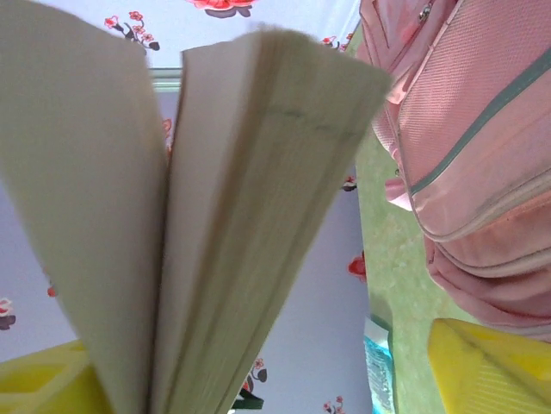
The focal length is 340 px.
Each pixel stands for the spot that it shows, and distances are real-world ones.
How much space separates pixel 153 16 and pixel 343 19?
0.32 meters

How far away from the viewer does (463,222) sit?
8.58 inches

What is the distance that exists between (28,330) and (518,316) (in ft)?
2.35

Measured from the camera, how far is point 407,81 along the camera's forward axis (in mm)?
307

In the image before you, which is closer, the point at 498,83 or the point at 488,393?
the point at 488,393

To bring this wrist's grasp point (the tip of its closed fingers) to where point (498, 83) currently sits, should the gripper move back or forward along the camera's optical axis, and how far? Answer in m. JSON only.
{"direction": "forward", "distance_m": 0.094}

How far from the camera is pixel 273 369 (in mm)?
636

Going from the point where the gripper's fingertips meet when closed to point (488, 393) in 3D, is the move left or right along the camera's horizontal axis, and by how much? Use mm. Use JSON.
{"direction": "right", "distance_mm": 41}

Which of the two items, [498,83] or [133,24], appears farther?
[133,24]

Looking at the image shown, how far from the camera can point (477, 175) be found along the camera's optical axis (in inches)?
8.04

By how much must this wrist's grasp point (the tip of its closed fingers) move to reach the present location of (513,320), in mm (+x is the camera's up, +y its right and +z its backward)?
(-31, 139, -105)

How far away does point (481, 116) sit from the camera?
19.9 centimetres

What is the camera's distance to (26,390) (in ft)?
0.22

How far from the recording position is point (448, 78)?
0.24 m

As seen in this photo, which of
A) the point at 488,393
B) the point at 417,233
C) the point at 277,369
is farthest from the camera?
the point at 277,369

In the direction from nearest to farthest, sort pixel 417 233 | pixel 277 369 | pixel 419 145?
1. pixel 419 145
2. pixel 417 233
3. pixel 277 369

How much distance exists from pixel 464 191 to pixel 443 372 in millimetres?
164

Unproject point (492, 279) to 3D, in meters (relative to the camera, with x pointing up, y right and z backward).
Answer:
(-0.049, 0.145, -0.224)

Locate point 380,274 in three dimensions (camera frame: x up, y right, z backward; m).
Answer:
(-0.108, 0.166, -0.538)

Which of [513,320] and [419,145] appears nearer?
[513,320]

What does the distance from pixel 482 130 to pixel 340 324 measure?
0.54 metres

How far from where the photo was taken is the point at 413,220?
43.0 cm

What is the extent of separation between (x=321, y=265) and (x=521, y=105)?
0.54 m

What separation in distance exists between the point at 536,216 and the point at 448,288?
0.322ft

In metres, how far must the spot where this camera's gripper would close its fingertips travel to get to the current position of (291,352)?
0.60

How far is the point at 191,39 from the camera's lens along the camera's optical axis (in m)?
0.60

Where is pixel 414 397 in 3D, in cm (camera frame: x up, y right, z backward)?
(-25.6, 18.5, -44.9)
